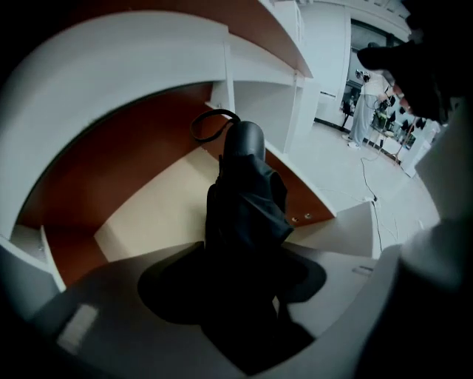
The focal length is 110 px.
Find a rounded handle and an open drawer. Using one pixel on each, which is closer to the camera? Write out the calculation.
Rounded handle: pixel (243, 141), depth ≈ 9.8 cm
Open drawer: pixel (155, 207), depth ≈ 15.7 cm
Comparison: 9.8 < 15.7
Closer: rounded handle
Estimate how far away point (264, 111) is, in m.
0.548
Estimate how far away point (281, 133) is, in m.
0.586
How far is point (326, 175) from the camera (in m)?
0.923
